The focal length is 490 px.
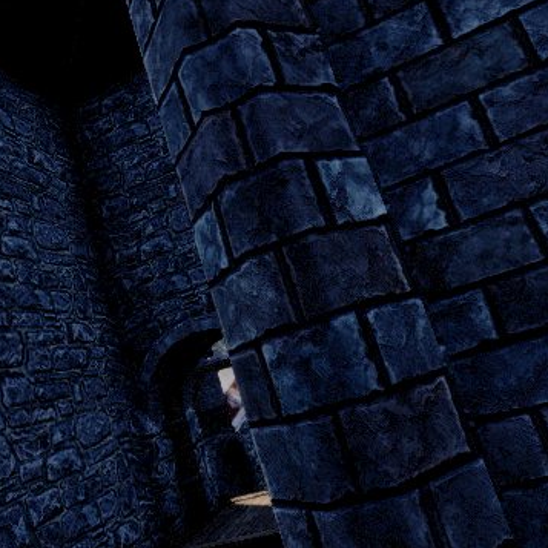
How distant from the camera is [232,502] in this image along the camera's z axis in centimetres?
1076

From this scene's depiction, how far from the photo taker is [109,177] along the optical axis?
10.4 metres

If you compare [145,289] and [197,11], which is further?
[145,289]

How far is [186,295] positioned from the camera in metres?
9.59

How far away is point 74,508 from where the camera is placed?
6.97 m

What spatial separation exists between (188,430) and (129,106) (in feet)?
23.6

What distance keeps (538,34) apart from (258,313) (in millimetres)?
1250

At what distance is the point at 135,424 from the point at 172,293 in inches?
103

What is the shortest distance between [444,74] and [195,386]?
21.7 metres

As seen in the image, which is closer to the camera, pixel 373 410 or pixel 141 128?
pixel 373 410

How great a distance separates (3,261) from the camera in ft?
24.0

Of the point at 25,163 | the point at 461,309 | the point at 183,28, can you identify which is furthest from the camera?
the point at 25,163

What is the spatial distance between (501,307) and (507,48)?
802mm

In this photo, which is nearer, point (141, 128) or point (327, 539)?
point (327, 539)

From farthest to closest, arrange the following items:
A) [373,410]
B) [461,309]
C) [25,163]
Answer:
[25,163] → [461,309] → [373,410]

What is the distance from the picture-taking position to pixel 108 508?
768 centimetres

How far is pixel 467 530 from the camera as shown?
40.7 inches

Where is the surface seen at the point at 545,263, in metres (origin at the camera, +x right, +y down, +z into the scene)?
(0.77, -0.03, 1.49)

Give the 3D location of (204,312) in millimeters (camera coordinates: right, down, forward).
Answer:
(-1375, 745, 9438)

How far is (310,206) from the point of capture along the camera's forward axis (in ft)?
3.70

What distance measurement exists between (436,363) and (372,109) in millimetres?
914

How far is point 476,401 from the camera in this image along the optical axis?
1.48 metres

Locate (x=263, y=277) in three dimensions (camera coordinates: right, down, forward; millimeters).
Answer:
(-29, 7, 1118)
